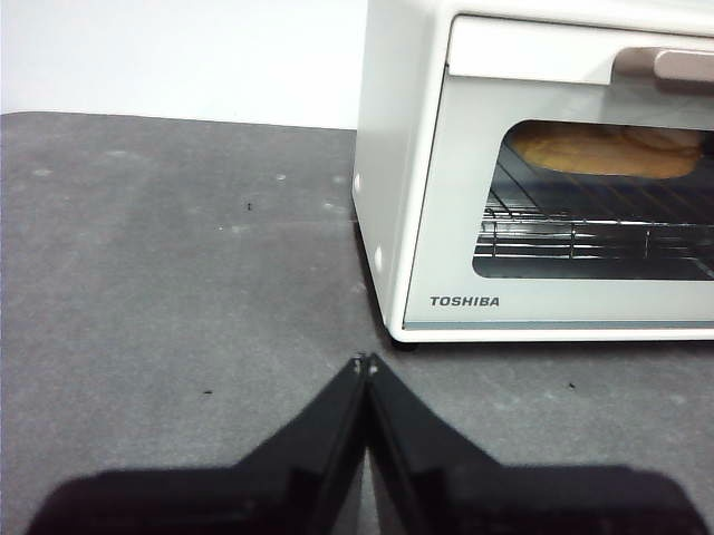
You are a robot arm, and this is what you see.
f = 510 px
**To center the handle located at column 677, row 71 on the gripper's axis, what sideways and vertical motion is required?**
Right by 12.6 centimeters; up by 7.4 centimeters.

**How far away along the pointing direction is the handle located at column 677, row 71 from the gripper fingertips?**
Approx. 11.7 centimeters.

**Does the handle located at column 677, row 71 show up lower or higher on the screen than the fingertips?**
Higher.

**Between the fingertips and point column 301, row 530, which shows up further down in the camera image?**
Point column 301, row 530.

